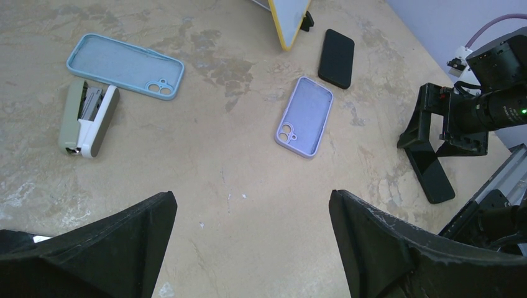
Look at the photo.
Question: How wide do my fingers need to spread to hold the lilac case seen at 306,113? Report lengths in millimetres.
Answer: 77 mm

